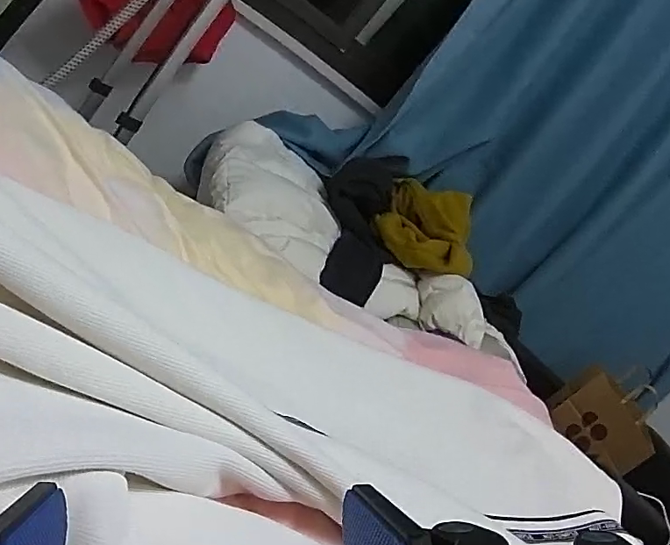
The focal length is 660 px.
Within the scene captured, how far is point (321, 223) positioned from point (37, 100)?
0.83 meters

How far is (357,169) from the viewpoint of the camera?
4.773 feet

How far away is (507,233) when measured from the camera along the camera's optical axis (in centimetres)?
185.4

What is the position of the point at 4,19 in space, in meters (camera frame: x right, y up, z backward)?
(-0.570, 0.474, -1.017)

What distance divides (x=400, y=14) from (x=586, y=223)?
31.64 inches

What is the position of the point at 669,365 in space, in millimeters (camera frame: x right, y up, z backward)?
(1219, -297, -2131)

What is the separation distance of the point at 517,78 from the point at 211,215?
4.157ft

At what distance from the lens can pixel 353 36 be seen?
178.1cm

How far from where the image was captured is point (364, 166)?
4.822 ft

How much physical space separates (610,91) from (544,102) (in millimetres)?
231

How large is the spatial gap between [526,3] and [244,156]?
888 millimetres

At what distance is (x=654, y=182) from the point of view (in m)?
1.85

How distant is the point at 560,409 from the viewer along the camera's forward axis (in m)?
1.84

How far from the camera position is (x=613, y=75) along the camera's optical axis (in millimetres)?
1726

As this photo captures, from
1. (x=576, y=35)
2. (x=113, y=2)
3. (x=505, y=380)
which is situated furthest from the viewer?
(x=576, y=35)

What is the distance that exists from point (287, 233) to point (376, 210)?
0.996 ft

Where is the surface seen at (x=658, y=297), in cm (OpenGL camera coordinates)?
(108.9, -6.0, -200.8)

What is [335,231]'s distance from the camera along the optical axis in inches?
51.90

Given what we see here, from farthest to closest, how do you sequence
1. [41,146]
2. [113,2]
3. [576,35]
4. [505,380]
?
1. [576,35]
2. [113,2]
3. [505,380]
4. [41,146]

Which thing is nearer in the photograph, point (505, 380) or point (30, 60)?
point (505, 380)

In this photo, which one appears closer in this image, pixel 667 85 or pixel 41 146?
pixel 41 146

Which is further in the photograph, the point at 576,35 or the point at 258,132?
the point at 576,35

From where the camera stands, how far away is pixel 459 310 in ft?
4.24
